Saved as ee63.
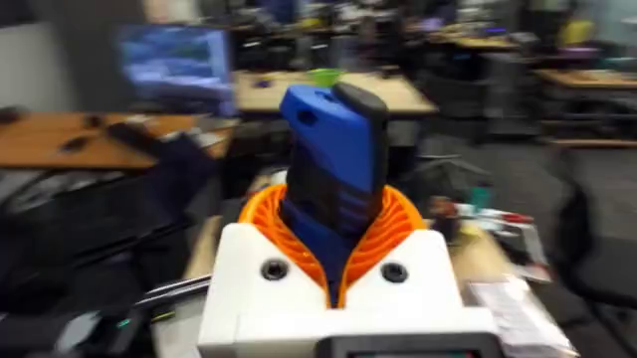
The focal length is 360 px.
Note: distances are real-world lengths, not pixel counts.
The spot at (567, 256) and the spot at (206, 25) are 1.69 metres apart.
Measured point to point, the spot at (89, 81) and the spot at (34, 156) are 1.65 metres apart.
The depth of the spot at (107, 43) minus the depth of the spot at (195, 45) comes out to 1.25 metres.
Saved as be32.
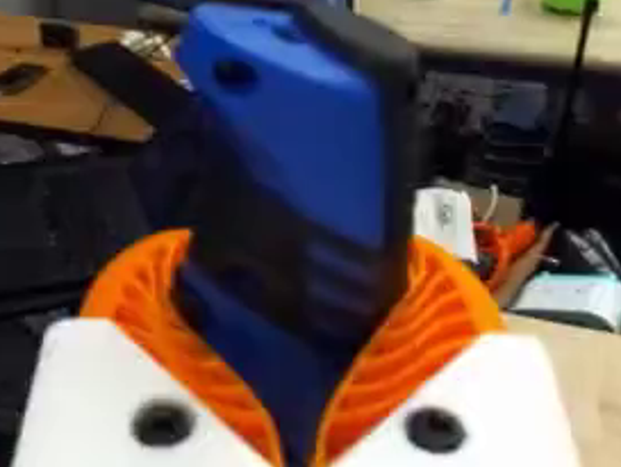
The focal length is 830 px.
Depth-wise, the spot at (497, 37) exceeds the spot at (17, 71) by 0.51 metres.
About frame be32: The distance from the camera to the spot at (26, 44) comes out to 1.89 metres.
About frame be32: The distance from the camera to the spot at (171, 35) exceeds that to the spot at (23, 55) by 0.31 metres.
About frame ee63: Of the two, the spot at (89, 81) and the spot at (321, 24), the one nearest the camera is the spot at (89, 81).
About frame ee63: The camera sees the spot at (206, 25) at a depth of 1.40 metres.
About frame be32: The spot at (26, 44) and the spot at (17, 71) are 0.17 metres apart.
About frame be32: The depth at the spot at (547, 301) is 1.03 metres.
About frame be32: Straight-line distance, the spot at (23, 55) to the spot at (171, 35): 0.44 metres.
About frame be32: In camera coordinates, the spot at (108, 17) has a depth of 3.13 metres.
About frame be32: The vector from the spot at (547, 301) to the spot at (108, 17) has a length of 2.53 metres.
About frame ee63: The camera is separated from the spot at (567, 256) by 1.46 metres.
